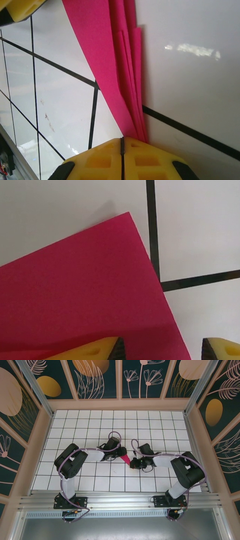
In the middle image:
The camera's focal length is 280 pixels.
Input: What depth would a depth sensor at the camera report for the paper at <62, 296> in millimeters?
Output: 86 mm
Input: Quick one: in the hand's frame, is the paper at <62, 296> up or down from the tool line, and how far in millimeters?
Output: 21 mm up
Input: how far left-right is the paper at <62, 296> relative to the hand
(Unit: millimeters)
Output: 31 mm to the left
